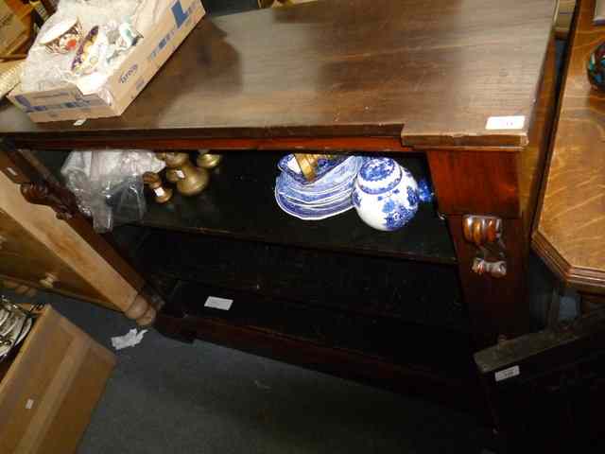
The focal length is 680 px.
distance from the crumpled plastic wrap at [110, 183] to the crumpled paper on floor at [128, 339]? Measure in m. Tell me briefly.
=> About 0.82 meters.
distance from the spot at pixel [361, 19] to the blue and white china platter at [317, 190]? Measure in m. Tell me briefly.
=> About 0.42 meters.
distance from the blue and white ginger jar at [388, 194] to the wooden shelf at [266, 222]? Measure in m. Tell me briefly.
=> About 0.37 meters.
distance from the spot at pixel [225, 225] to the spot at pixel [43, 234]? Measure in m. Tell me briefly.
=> About 0.66 meters.
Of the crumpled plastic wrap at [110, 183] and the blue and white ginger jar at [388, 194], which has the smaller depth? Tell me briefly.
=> The closer one is the blue and white ginger jar.
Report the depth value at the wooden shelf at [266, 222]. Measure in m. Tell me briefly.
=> Somewhere near 1.77 meters.
